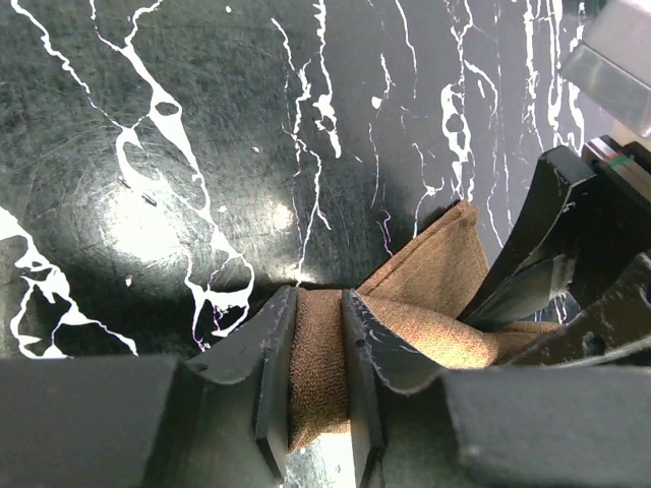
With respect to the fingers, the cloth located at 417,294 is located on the right.
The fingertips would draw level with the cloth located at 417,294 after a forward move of 3.2 centimetres.
